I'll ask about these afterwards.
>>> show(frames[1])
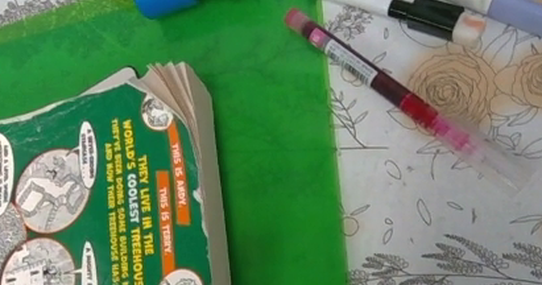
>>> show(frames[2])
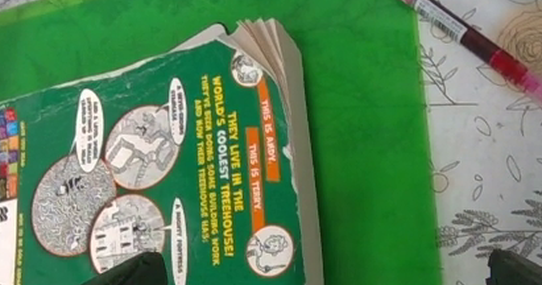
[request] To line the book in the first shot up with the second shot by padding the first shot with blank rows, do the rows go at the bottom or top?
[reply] Bottom
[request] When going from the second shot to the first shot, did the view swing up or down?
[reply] Up
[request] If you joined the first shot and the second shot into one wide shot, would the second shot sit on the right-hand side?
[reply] No
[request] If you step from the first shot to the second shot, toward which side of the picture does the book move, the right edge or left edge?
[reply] Right edge
